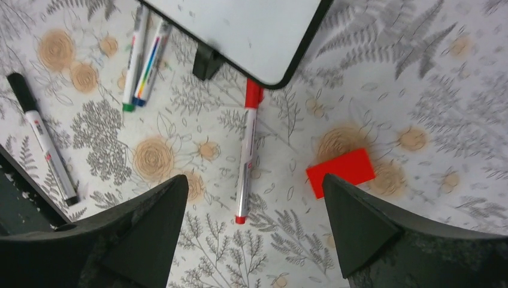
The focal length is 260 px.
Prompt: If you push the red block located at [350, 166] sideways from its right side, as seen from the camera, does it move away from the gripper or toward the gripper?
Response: toward the gripper

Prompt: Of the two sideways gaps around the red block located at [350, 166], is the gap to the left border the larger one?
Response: yes

